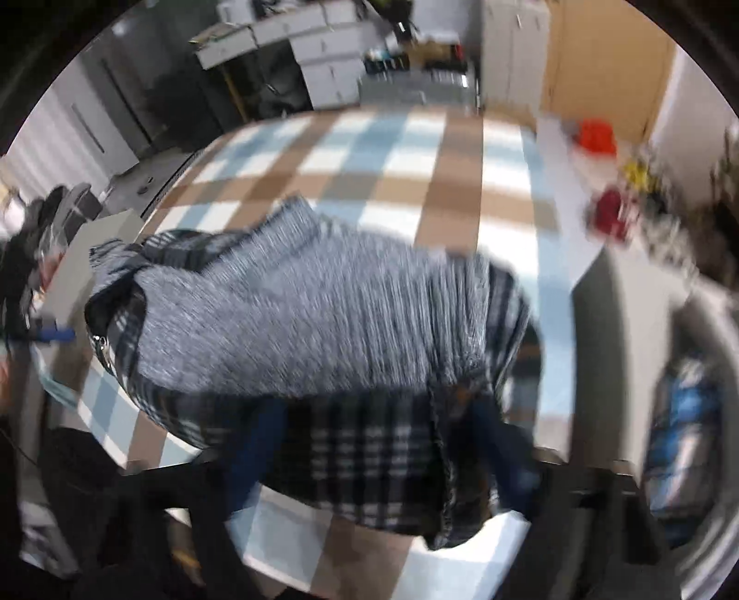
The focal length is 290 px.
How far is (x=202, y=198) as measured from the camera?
1.273 ft

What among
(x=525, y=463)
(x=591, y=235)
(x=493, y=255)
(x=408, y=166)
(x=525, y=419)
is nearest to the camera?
(x=525, y=463)

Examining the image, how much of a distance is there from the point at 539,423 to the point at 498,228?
0.653 ft

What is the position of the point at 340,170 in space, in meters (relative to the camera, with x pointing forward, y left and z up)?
(0.352, 0.051, 0.203)

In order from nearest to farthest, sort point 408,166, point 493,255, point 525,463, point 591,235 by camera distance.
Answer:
point 525,463
point 493,255
point 408,166
point 591,235

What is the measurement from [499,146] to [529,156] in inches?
1.87

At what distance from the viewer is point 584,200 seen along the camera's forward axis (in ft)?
2.879

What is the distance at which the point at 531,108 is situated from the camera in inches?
35.57

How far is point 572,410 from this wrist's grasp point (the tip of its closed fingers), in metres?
0.178

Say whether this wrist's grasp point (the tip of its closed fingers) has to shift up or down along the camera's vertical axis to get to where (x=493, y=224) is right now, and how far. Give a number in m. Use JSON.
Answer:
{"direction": "up", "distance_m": 0.138}

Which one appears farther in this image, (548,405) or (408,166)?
(408,166)

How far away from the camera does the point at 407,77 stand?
2.564 ft

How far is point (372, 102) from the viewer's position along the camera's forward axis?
0.916 meters

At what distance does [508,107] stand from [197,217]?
130.7 cm

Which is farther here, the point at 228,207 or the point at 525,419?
the point at 228,207

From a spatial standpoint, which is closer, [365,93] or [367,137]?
[367,137]

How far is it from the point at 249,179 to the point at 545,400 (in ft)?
1.598

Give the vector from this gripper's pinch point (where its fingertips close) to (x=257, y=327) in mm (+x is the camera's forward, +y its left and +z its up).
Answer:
(82, 95, 30)

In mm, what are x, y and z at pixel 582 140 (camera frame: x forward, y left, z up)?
(992, -1096, 951)

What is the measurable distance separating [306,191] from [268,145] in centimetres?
20.9

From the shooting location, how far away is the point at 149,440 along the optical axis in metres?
0.215

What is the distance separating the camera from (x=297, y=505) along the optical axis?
18.5 cm

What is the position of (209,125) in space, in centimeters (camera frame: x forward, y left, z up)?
(125.3, 105.7, 121.3)

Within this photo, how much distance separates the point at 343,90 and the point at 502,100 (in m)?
0.758

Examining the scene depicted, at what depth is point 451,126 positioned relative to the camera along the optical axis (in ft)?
1.243

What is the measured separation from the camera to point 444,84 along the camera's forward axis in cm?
77.0

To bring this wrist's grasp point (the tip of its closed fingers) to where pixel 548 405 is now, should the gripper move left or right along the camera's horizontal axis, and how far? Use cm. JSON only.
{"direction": "right", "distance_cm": 13.9}
